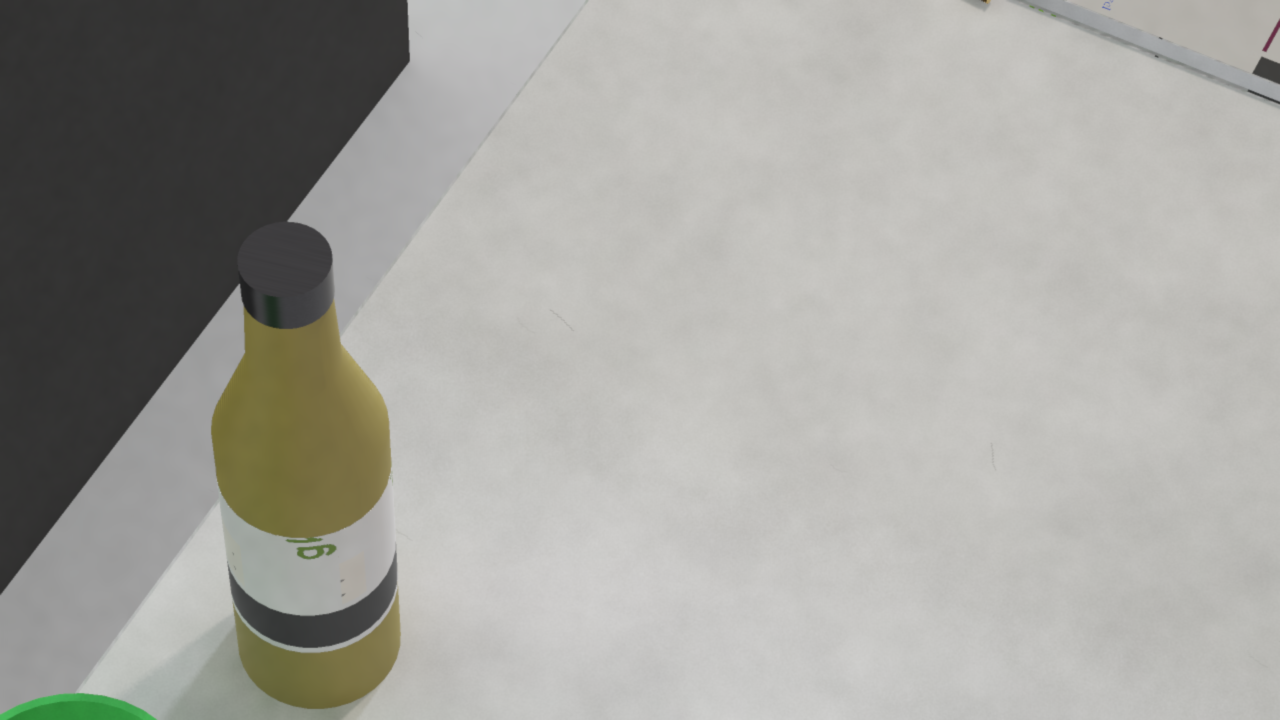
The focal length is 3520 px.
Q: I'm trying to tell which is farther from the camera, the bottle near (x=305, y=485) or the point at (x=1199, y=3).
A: The more distant is the point at (x=1199, y=3).
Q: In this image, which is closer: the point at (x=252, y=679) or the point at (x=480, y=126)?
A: Closer: the point at (x=252, y=679)
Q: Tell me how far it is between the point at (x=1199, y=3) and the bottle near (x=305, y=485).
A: Around 0.50 m.
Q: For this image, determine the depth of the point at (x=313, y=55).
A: 2.18 m or so.
